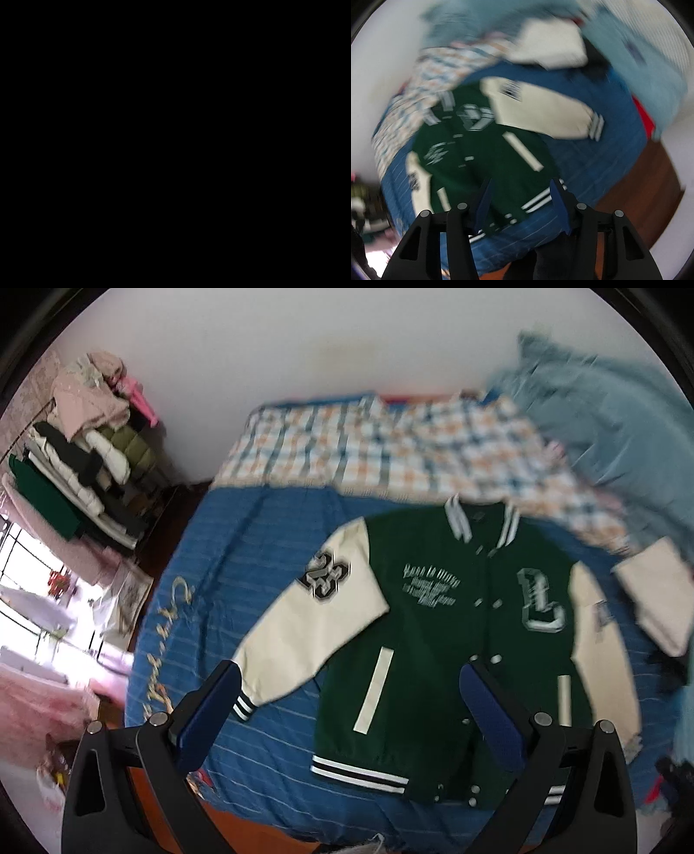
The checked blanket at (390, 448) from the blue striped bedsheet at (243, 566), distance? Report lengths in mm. About 529 mm apart.
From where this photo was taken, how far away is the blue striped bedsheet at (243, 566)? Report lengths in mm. That's 605 mm.
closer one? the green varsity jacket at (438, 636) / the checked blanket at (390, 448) Pretty sure it's the green varsity jacket.
